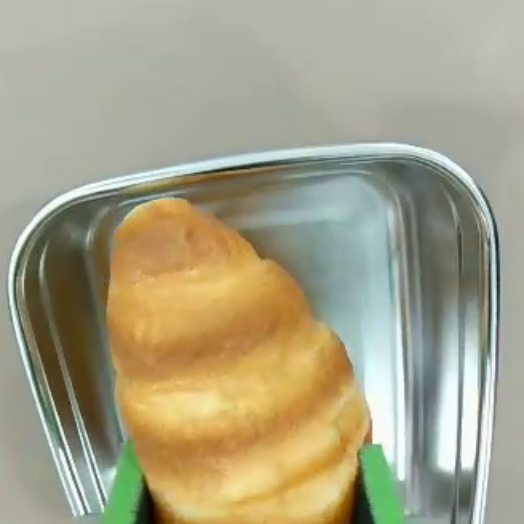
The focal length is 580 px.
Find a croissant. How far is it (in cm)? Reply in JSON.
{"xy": [227, 396], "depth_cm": 11.2}
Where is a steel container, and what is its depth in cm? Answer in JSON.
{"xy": [443, 318], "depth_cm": 18.1}
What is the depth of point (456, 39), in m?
0.173
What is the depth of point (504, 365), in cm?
21.5
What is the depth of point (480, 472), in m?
0.165
